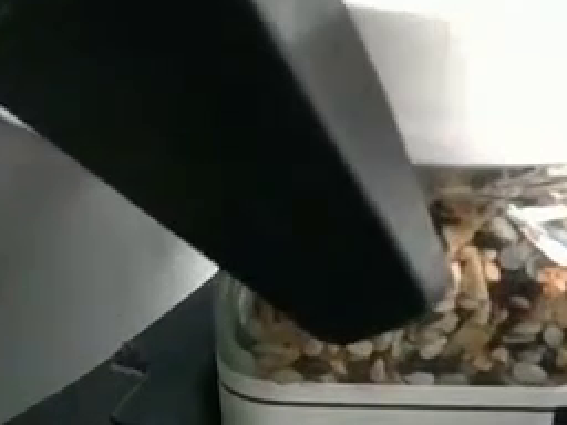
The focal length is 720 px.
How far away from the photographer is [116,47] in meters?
0.052

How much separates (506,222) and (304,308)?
0.061 feet

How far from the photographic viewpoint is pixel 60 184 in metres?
0.409

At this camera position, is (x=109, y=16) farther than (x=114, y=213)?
No

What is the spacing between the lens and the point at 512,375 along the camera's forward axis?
0.201ft

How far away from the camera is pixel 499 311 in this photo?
6.1cm

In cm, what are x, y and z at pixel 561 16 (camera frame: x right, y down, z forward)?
(2.1, -1.5, 5.2)

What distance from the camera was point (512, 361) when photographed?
0.061 meters

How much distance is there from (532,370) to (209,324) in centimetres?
3.6

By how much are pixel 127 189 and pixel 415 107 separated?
2.4cm

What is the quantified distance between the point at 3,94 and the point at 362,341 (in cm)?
3.6

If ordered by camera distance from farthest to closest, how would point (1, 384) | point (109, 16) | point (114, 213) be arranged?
point (114, 213), point (1, 384), point (109, 16)

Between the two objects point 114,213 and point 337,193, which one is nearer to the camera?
point 337,193

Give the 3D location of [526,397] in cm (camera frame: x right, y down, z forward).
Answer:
(2.1, 1.6, 6.2)

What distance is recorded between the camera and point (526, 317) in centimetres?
6.1

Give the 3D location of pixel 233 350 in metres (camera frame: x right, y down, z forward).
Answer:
(-0.004, 0.013, 0.068)

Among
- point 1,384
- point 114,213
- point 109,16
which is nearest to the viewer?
point 109,16

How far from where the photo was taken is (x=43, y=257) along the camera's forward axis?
1.247ft

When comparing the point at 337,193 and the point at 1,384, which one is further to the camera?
the point at 1,384

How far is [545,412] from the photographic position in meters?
0.062

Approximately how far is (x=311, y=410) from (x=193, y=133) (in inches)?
1.07

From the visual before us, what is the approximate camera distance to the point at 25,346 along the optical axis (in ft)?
1.149

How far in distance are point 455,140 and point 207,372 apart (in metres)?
0.034
